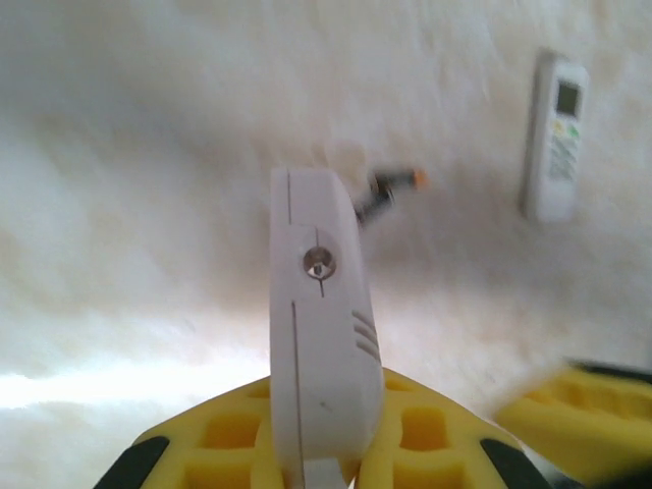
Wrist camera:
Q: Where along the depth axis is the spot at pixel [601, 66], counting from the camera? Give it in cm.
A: It's roughly 38.2 cm from the lens.
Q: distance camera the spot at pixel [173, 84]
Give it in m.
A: 0.189 m from the camera.
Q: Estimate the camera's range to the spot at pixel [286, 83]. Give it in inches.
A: Depth: 8.6 in.
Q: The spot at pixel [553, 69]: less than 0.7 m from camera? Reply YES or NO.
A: YES
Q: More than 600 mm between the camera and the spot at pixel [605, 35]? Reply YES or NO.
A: NO
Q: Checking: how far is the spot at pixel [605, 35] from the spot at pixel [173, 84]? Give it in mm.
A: Close to 409 mm.
